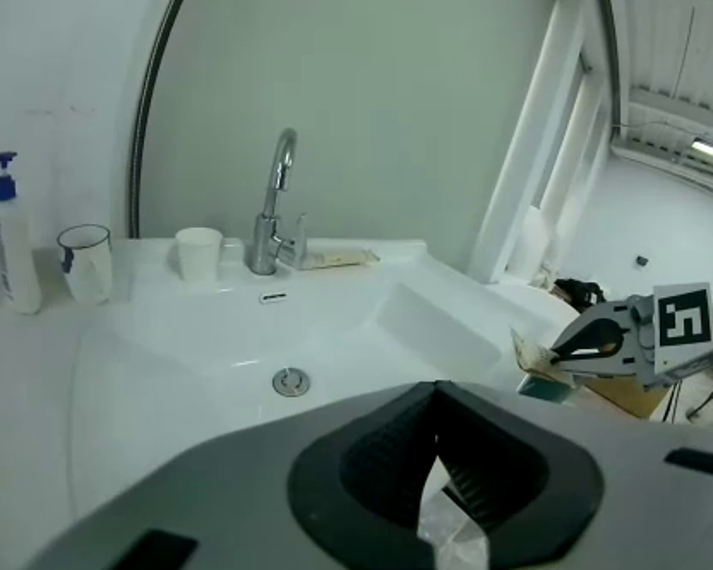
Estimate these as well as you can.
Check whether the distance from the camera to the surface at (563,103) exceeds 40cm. Yes.
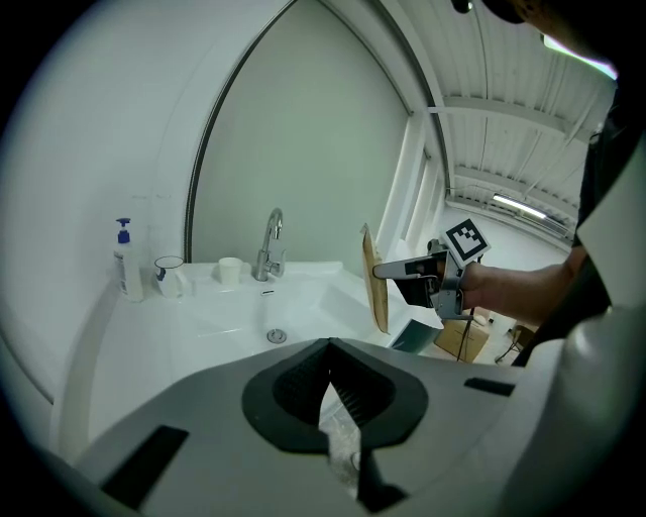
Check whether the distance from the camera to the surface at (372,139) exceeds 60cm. Yes.
